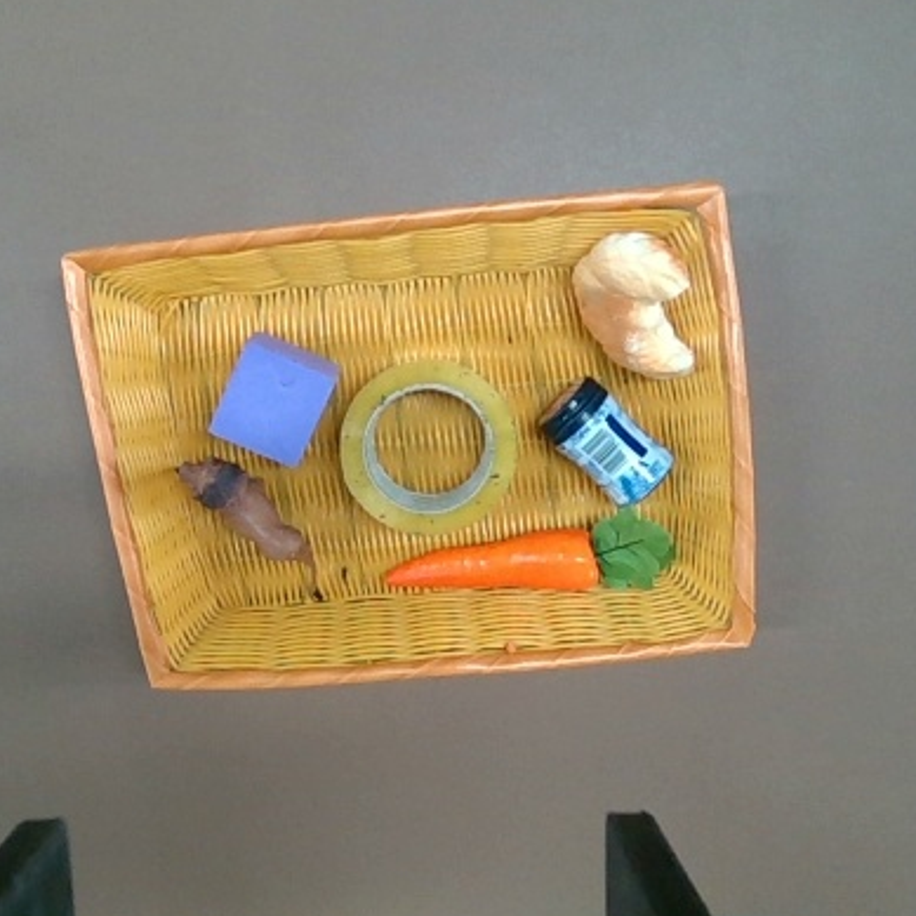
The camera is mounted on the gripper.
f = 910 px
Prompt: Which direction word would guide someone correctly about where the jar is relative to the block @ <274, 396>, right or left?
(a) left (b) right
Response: (b) right

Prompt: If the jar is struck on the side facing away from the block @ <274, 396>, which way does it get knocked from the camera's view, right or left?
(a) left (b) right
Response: (a) left

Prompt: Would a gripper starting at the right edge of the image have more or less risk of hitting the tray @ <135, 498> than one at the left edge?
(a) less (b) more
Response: (a) less

